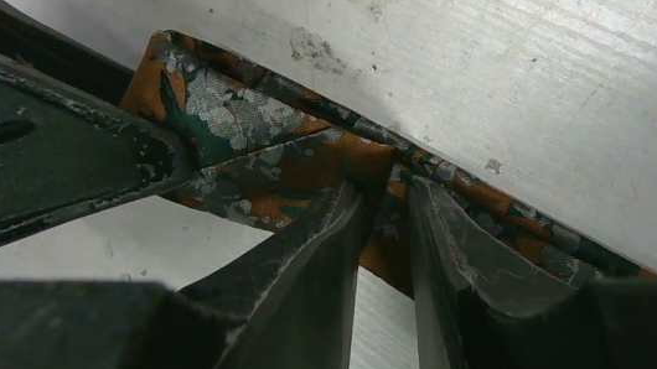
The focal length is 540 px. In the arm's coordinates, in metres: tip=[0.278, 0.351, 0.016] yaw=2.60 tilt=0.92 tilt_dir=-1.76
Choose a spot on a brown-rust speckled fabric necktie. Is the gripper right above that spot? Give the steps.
Brown-rust speckled fabric necktie: at (278, 143)
Going straight down, the gripper lands at: (385, 192)
Error right in the picture ≈ -0.027 m
Error up in the picture ≈ 0.013 m
Picture right, in the arm's axes = (cos(yaw), sin(yaw)) = (cos(2.60), sin(2.60)) = (-0.857, 0.516)
Picture up, in the arm's axes = (-sin(yaw), cos(yaw)) = (-0.516, -0.857)
Move = error right * picture right + error up * picture up = -0.027 * (-0.857, 0.516) + 0.013 * (-0.516, -0.857) = (0.016, -0.025) m
New position = tip + move = (0.278, 0.351) + (0.016, -0.025) = (0.294, 0.326) m
Distance to move = sqrt(0.016^2 + (-0.025)^2) = 0.030 m
Lined up (within 0.02 m)? 0.030 >= 0.02, so no
